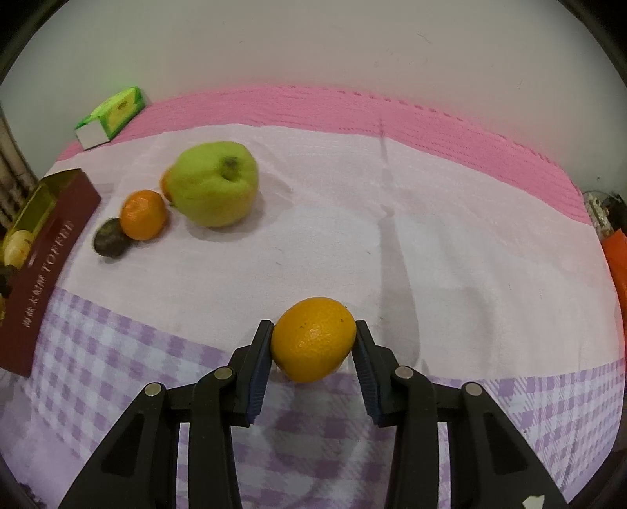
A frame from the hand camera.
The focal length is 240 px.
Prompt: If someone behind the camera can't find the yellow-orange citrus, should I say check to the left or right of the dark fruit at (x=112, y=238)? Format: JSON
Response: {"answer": "right"}

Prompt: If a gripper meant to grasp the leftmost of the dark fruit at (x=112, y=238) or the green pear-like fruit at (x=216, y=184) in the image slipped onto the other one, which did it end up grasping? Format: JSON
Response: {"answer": "the green pear-like fruit"}

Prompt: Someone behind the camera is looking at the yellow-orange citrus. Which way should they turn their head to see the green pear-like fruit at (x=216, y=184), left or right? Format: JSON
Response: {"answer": "left"}

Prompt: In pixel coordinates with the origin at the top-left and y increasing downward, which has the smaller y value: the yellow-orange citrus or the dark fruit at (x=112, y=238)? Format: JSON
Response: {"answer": "the dark fruit"}

